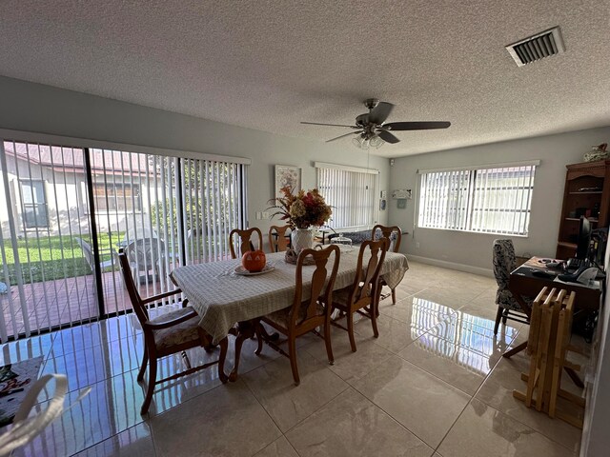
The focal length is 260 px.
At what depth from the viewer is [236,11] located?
1.48 metres

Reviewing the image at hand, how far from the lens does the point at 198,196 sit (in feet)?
11.2

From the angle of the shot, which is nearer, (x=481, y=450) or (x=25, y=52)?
(x=481, y=450)

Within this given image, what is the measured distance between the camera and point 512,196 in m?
4.38

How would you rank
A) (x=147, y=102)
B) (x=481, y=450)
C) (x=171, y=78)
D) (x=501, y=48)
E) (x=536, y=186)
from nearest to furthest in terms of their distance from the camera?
(x=481, y=450)
(x=501, y=48)
(x=171, y=78)
(x=147, y=102)
(x=536, y=186)

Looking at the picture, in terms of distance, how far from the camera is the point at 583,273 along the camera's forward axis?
2.05 meters

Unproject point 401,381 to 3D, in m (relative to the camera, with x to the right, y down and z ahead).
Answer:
(0.76, 1.20, 2.02)

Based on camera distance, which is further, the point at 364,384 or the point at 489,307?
the point at 489,307

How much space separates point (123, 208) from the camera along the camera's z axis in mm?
2910

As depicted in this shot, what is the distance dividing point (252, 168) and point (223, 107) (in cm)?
108

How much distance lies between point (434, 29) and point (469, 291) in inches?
140

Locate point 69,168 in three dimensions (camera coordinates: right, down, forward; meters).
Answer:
(-2.38, -0.60, 2.61)

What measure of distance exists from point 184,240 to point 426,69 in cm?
318

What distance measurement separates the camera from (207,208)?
3492mm

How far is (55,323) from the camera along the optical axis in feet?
8.84

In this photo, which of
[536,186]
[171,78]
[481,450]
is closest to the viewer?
[481,450]

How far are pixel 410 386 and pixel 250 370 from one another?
1265 millimetres

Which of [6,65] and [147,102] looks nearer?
[6,65]

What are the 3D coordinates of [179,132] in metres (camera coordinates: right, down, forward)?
(-1.57, -1.20, 3.23)

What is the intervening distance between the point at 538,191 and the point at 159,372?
218 inches

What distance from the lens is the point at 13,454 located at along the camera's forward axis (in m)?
1.44

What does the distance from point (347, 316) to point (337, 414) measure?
0.81m

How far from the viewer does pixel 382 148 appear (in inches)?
197
